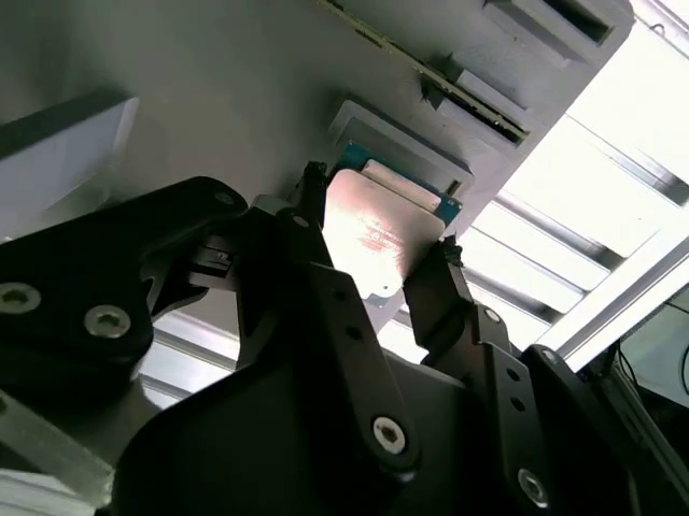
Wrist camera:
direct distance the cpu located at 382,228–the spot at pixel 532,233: 4in
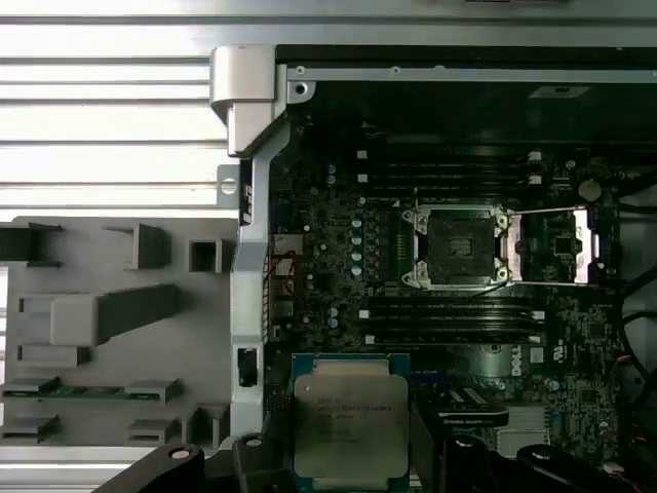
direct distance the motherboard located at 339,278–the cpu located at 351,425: 8in
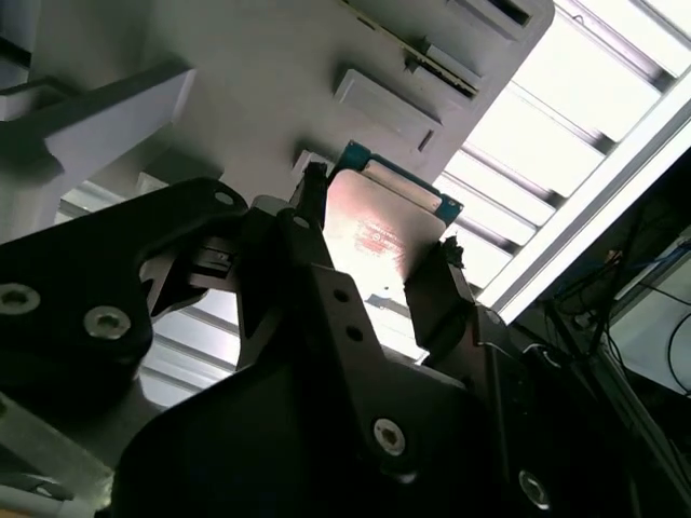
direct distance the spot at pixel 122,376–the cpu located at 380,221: 4in
